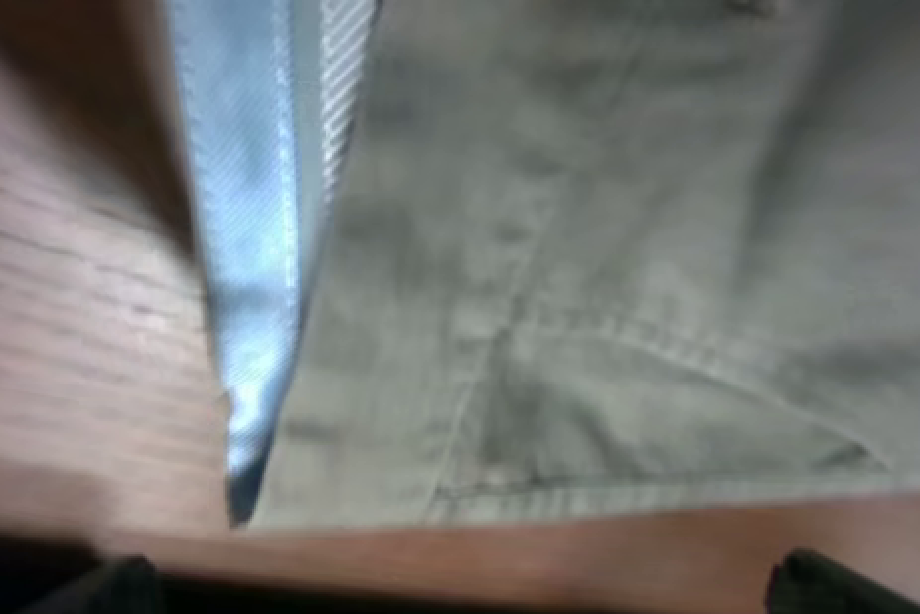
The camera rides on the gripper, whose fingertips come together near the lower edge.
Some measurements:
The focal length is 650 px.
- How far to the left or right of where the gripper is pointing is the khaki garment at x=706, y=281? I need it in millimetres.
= right 53
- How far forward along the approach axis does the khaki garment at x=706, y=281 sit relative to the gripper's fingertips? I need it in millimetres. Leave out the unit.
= 64
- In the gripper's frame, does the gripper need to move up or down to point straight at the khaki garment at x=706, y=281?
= up
